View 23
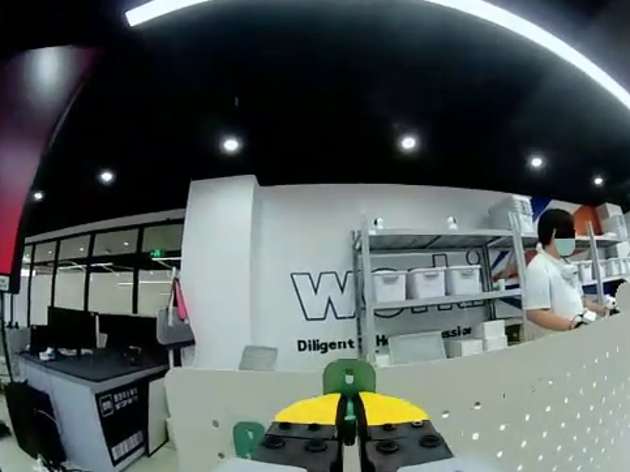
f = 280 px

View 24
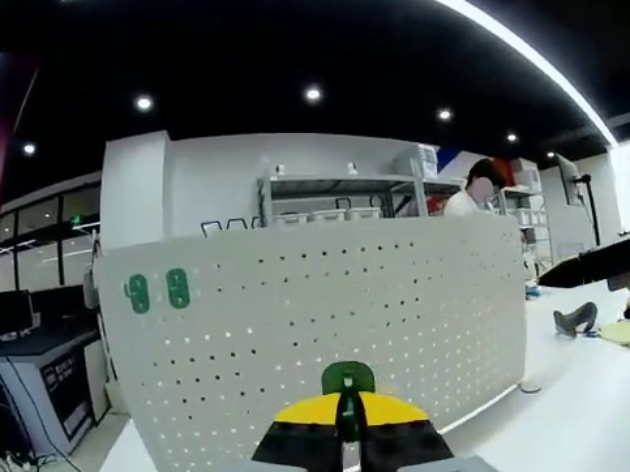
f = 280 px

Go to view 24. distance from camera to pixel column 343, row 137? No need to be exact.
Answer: roughly 3.2 meters
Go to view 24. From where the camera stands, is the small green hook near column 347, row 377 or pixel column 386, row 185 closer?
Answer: the small green hook near column 347, row 377
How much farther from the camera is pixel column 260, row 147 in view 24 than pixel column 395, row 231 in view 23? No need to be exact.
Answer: 0.8 meters
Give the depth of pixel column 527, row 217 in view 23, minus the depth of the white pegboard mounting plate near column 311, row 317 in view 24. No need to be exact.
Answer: 1.9 meters
